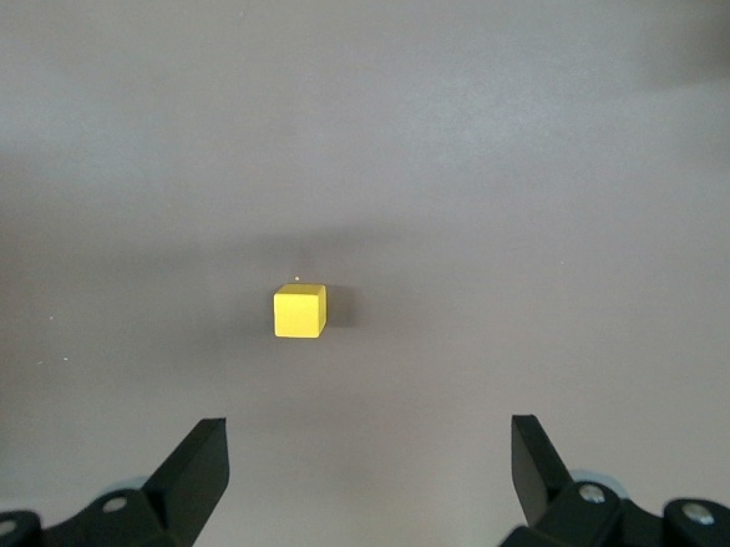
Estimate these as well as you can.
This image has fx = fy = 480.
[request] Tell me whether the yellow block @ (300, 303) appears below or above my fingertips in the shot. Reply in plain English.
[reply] The yellow block @ (300, 303) appears above the fingertips in the shot.
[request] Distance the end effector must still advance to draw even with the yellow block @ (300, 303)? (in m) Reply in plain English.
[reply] The yellow block @ (300, 303) lies ahead of the gripper tips, along the gripper axis, by 0.356 metres.
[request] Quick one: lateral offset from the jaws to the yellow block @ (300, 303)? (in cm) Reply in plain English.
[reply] Measured left/right from the fingertips, the yellow block @ (300, 303) sits 9.5 centimetres to the left.
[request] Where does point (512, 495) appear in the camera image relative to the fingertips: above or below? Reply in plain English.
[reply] Point (512, 495) appears below the fingertips in the camera image.
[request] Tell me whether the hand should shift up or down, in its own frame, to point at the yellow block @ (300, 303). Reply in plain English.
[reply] In the gripper's own frame, the vertical direction toward the yellow block @ (300, 303) is down.
